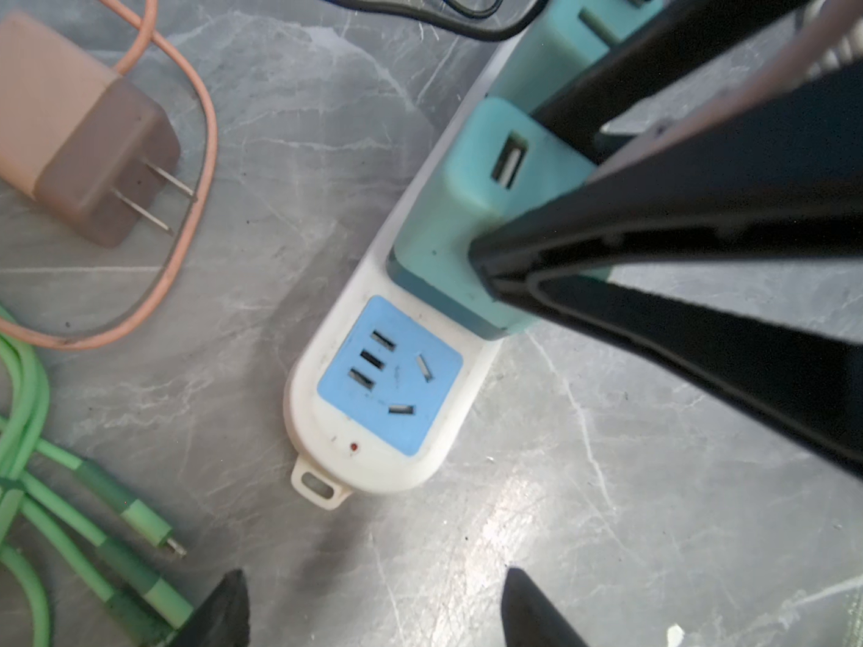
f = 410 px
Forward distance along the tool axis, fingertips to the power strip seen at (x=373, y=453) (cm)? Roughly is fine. The power strip seen at (x=373, y=453): 3 cm.
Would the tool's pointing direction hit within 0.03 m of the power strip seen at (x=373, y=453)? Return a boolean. True
